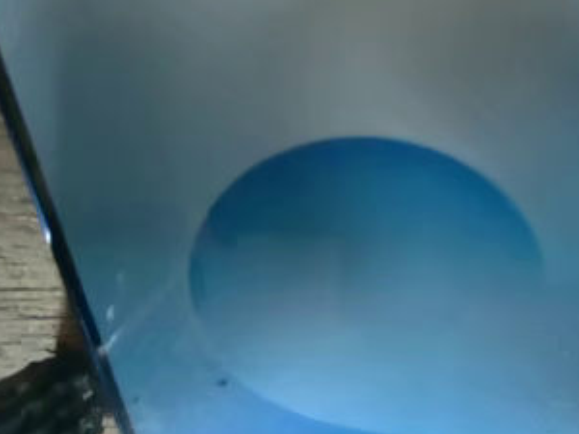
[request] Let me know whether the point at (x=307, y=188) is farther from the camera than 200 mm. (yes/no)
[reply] No
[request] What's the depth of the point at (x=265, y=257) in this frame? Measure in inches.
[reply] ~3.1 in
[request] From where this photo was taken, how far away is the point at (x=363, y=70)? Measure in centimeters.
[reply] ~6.5 cm
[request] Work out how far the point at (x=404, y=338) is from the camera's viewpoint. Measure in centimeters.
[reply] ~8.2 cm
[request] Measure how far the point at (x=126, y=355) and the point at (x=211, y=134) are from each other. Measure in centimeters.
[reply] ~3.7 cm
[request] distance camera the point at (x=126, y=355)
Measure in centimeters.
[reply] ~9.2 cm
